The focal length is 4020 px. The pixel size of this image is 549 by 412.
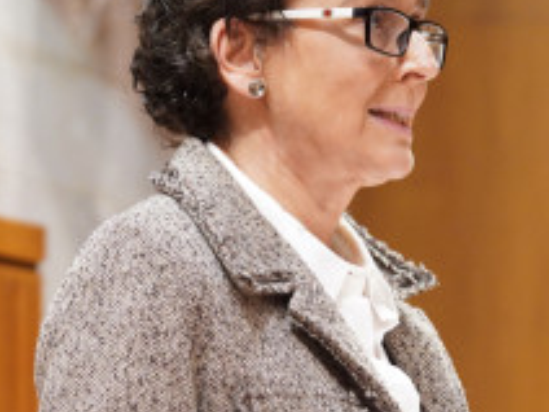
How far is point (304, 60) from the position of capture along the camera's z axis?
11.0 ft

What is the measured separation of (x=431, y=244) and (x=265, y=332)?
6.98m

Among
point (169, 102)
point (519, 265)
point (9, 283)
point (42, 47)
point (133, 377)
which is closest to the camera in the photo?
point (133, 377)

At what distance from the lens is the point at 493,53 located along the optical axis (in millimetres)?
10046

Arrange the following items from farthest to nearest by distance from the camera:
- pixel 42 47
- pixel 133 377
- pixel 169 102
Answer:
pixel 42 47 > pixel 169 102 > pixel 133 377

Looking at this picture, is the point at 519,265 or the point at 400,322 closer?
the point at 400,322

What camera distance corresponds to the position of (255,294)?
3159 mm

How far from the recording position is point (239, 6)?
11.0ft

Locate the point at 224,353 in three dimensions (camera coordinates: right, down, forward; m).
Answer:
(-0.04, 0.11, 3.06)

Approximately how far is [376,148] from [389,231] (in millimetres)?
6861

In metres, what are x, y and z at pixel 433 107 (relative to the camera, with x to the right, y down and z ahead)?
(0.40, -0.25, 10.15)

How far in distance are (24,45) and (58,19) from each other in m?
0.27

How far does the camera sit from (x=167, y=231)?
3.12 metres

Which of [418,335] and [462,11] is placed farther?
[462,11]

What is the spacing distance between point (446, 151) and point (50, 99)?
6.66 ft

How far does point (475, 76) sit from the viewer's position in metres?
10.1

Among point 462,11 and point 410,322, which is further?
point 462,11

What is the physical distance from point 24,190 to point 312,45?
4748 millimetres

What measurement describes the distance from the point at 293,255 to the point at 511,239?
6692 millimetres

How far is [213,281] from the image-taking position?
3105 mm

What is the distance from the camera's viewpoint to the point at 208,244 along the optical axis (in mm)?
3191

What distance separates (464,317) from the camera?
9.95m

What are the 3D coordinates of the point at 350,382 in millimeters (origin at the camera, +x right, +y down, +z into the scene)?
(61, 141, 3211)
